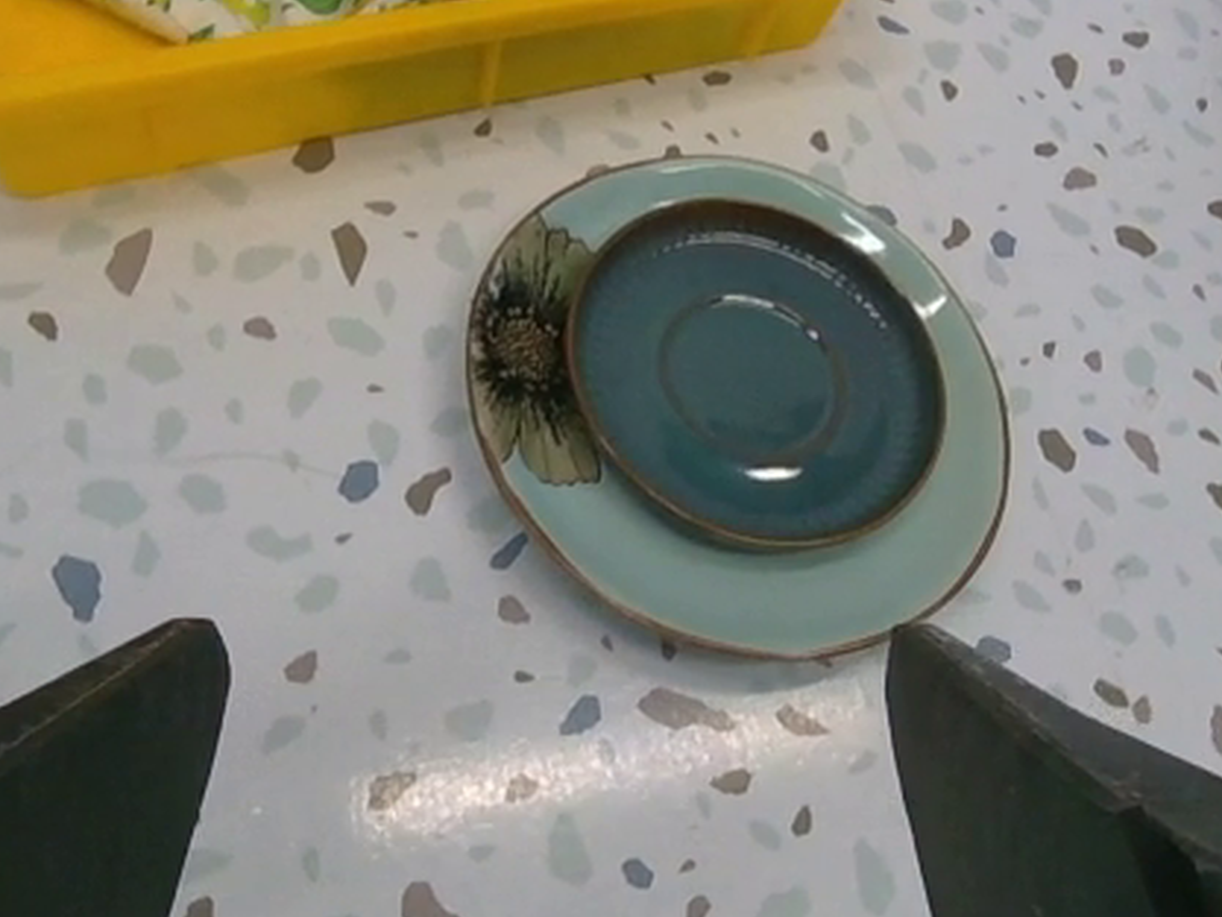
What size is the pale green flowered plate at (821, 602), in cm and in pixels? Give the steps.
Real span ~ 19.3 cm
Edges: (618, 171), (856, 645)
Apparent span = sqrt((856 - 618)**2 + (645 - 171)**2) = 530 px
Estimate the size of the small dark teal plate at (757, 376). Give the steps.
Real span ~ 13.7 cm
Edges: (581, 289), (929, 464)
Apparent span = sqrt((929 - 581)**2 + (464 - 289)**2) = 390 px
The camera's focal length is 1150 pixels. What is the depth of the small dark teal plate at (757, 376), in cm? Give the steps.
Distance from the camera = focal length * real span / apparent span = 1150 * 13.7 / 390 = 40.4 cm
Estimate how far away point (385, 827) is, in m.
0.325
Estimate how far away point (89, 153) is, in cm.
37.7
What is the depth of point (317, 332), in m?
0.391
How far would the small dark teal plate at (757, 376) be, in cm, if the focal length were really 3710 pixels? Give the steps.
Distance from the camera = focal length * real span / apparent span = 3710 * 13.7 / 390 = 130.3 cm
